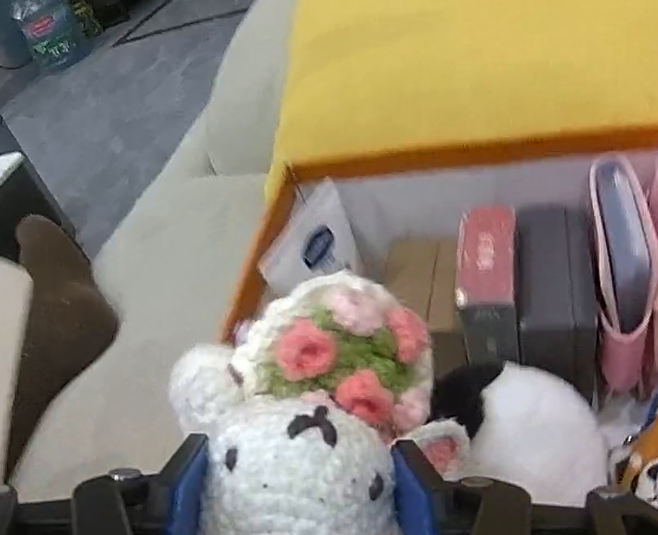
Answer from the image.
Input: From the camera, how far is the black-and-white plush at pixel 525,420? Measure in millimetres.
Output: 201 mm.
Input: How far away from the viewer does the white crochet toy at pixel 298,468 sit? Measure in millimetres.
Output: 110 mm.
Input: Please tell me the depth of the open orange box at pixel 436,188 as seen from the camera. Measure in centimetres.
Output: 28.8 cm.
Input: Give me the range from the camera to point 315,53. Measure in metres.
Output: 0.441 m.
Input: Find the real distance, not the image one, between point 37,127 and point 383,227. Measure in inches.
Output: 87.9 in.
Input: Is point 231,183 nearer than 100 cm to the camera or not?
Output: Yes.
